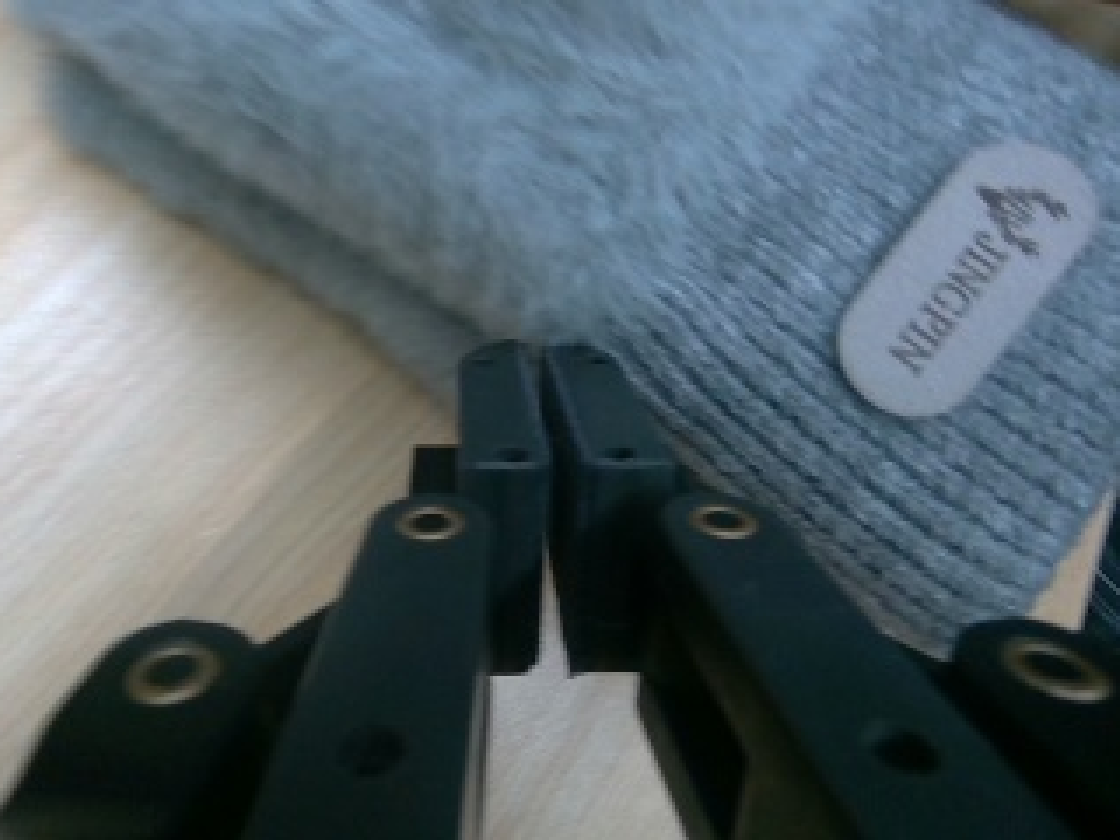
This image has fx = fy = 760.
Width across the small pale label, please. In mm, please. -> 20 millimetres
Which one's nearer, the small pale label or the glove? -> the small pale label
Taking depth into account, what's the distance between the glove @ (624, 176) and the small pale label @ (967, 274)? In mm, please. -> 53 millimetres
